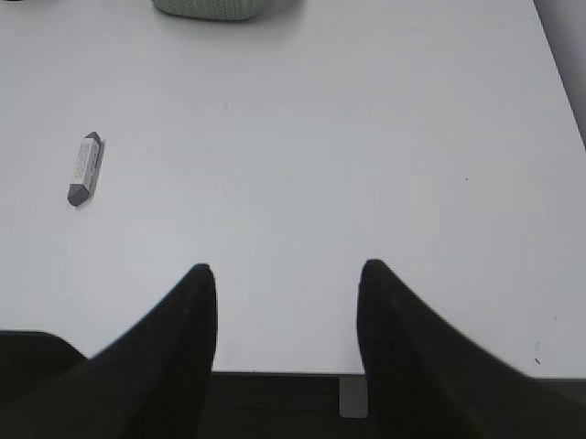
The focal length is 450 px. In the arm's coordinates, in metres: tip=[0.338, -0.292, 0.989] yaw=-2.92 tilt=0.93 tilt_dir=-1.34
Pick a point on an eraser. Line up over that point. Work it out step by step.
Eraser: pixel (82, 187)
Spot straight below the gripper: (288, 391)
Offset right in the picture ≈ -0.159 m
Offset up in the picture ≈ 0.148 m
Picture right, in the arm's axes = (cos(yaw), sin(yaw)) = (cos(-2.92), sin(-2.92)) = (-0.976, -0.220)
Picture up, in the arm's axes = (-sin(yaw), cos(yaw)) = (0.220, -0.976)
Move = offset right × picture right + offset up × picture up = -0.159 × (-0.976, -0.220) + 0.148 × (0.220, -0.976) = (0.188, -0.109) m
New position = tip + move = (0.338, -0.292) + (0.188, -0.109) = (0.526, -0.401) m
Distance to move = √(0.188² + (-0.109)²) = 0.217 m
Lined up already (within 0.02 m)? 0.217 ≥ 0.02, so no
